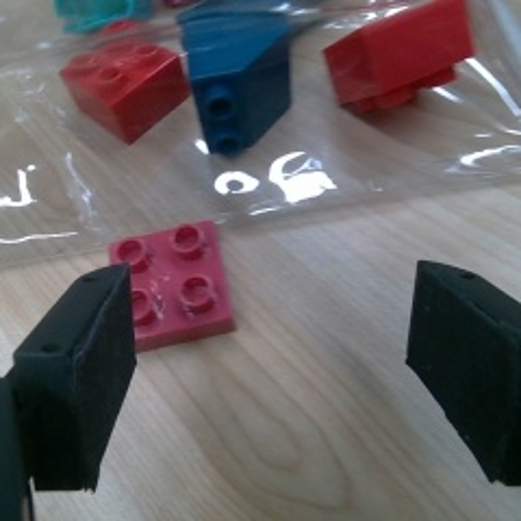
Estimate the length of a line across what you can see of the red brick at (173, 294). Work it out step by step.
Real size ≈ 3.1 cm
Endpoints: (160, 233), (184, 339)
Apparent size = √((184 − 160)² + (339 − 233)²) = 109 px
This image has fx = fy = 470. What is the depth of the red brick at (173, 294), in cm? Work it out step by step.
Depth = focal length × real size ÷ apparent size = 470 × 3.1 ÷ 109 = 13.4 cm
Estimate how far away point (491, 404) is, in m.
0.071
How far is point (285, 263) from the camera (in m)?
0.137
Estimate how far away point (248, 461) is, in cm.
11.3
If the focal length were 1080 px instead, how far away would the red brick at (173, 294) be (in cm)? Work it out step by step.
Depth = focal length × real size ÷ apparent size = 1080 × 3.1 ÷ 109 = 30.7 cm
